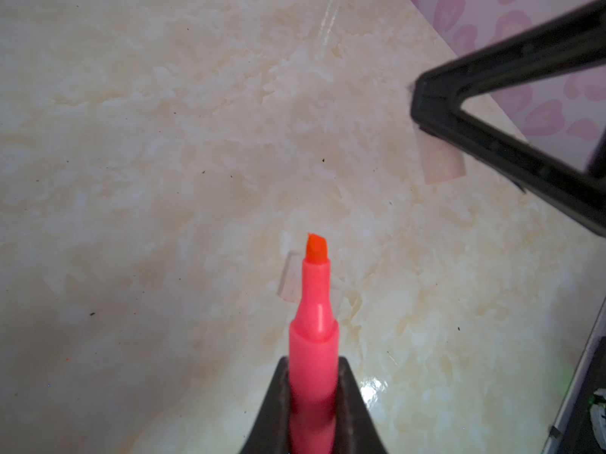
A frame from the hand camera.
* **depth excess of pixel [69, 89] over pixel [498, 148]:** 15 centimeters
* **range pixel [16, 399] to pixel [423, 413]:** 28 centimeters
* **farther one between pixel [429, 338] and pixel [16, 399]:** pixel [429, 338]
